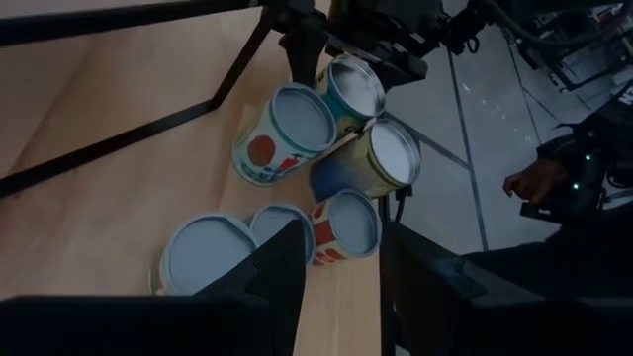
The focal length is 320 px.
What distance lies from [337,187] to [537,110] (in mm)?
4744

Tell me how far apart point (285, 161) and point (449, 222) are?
1.981 metres

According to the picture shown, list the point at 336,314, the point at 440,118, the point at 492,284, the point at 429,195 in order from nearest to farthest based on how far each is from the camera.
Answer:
1. the point at 492,284
2. the point at 336,314
3. the point at 429,195
4. the point at 440,118

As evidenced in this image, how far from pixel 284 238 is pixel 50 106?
0.242 meters

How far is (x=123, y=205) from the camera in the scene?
234 millimetres

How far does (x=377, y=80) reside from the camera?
1.054 ft

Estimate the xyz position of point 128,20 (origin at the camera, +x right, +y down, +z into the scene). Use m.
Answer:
(-0.080, -0.068, 0.134)

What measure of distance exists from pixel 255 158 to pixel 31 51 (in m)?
0.179

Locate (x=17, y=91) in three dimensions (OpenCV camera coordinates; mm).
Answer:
(-209, -62, 220)

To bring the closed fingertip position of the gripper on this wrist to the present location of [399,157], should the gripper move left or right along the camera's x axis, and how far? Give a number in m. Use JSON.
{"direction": "right", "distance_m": 0.065}

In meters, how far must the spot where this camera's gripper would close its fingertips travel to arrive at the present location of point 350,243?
0.175

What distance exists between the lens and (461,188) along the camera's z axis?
2274 millimetres

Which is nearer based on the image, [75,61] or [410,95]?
[75,61]

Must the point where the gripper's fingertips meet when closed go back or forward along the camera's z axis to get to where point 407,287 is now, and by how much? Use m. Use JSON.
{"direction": "back", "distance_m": 0.027}

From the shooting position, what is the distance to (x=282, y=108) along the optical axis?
0.257m

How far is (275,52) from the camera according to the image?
392 mm

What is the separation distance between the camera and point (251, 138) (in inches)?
10.64

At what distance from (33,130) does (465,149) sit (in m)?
2.697

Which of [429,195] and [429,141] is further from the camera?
[429,141]

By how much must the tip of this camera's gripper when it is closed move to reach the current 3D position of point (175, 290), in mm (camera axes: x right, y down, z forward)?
(-93, 44, 75)

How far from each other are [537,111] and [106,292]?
491.2 cm

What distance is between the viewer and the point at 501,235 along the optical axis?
7.807 ft

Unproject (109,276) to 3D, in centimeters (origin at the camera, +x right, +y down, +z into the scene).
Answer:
(-14.0, 6.4, 21.2)

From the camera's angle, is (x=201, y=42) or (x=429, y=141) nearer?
(x=201, y=42)

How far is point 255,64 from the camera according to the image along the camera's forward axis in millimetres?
366

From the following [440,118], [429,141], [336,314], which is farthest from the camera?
[440,118]

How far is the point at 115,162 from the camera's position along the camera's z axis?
0.241m
